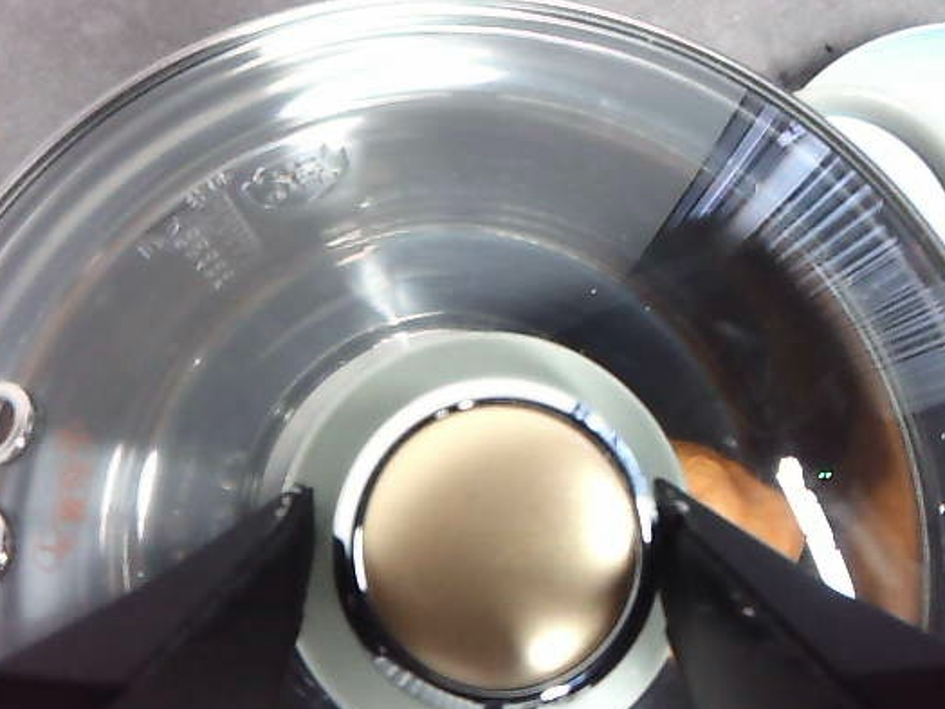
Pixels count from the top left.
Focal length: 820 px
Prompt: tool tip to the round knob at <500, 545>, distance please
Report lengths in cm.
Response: 1.9cm.

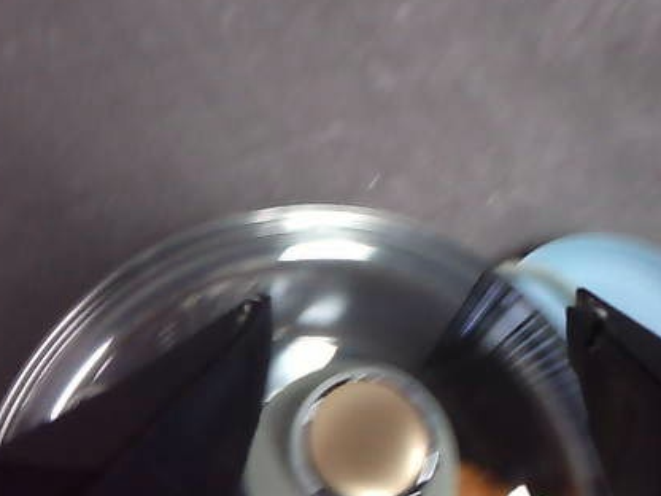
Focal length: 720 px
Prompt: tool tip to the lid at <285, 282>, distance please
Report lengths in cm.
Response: 23.2cm.

